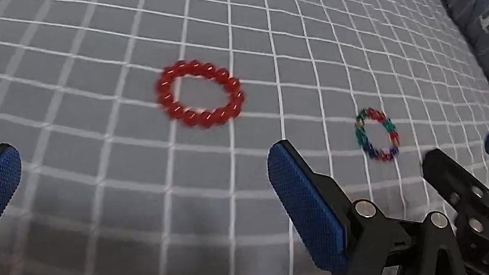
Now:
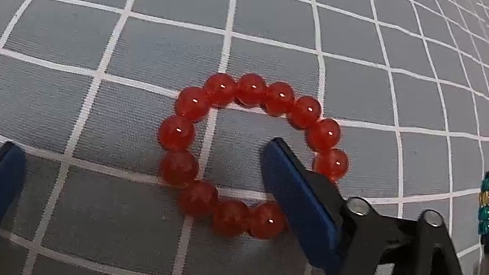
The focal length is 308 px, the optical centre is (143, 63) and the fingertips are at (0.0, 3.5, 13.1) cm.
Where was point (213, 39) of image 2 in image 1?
[171, 49]
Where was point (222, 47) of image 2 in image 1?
[178, 54]
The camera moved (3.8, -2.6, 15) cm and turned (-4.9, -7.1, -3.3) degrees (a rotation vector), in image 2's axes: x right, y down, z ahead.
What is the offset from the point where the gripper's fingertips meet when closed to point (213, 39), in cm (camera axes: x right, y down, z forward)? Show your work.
In image 1: (171, 49)
Lens distortion: too large to triangulate
Depth by eye: about 13.9 cm
Right of the camera = (x - centre x) * depth / focal length = (213 - 143) * 13.9 / 308 = 3.2 cm
Down from the camera = (y - centre y) * depth / focal length = (39 - 63) * 13.9 / 308 = -1.1 cm
From the fingertips = (right, down, depth) - fingertips = (3.2, -1.1, 13.9) - (0.0, 3.5, 13.1) = (3.2, -4.6, 0.8) cm
Between the fingers? no
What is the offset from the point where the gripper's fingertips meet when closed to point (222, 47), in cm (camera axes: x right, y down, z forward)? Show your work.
In image 1: (178, 54)
Lens distortion: too large to triangulate
Depth by eye: about 13.7 cm
Right of the camera = (x - centre x) * depth / focal length = (222 - 143) * 13.7 / 308 = 3.5 cm
Down from the camera = (y - centre y) * depth / focal length = (47 - 63) * 13.7 / 308 = -0.7 cm
From the fingertips = (right, down, depth) - fingertips = (3.5, -0.7, 13.7) - (0.0, 3.5, 13.1) = (3.5, -4.2, 0.6) cm
Between the fingers? no
